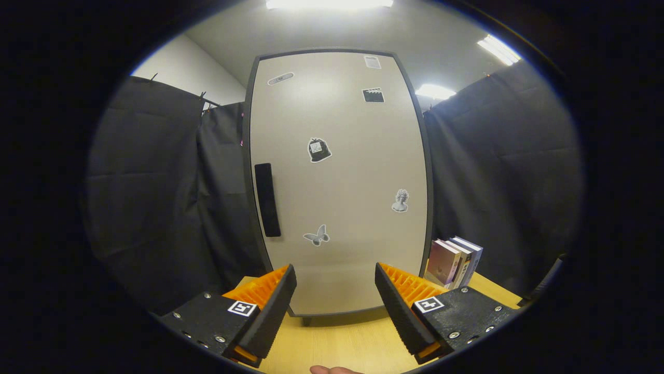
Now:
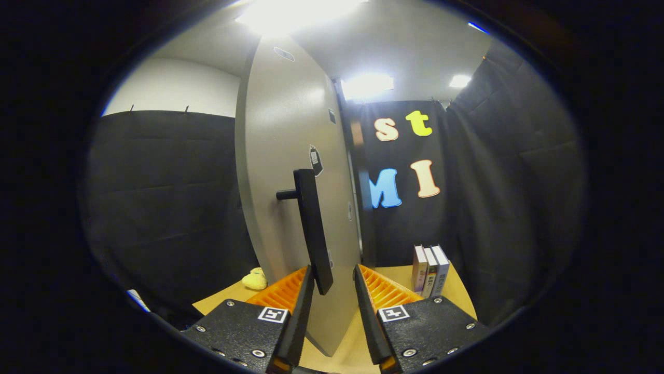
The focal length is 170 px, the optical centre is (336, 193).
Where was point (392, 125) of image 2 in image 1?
hidden
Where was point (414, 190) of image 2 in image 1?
hidden
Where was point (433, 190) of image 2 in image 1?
hidden
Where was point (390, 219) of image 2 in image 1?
hidden
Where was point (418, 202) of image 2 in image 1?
hidden
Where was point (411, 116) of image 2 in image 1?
hidden
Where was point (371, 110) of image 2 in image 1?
hidden
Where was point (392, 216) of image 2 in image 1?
hidden
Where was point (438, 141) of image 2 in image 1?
hidden
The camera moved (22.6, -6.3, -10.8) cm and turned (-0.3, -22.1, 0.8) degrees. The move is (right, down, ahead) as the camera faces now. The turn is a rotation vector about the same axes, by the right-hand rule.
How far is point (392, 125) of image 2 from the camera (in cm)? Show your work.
Same point in image 1: hidden, so can't triangulate
Depth by eye ~ 114.6 cm
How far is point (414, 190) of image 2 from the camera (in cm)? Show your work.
Same point in image 1: hidden, so can't triangulate
Depth by eye ~ 107.8 cm
